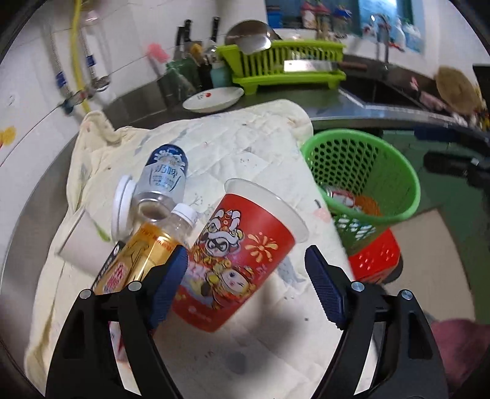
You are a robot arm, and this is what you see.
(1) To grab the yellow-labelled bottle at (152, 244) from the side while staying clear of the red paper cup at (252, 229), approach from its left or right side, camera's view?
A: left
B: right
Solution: A
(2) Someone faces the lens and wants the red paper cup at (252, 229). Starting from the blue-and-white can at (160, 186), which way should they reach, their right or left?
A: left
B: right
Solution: A
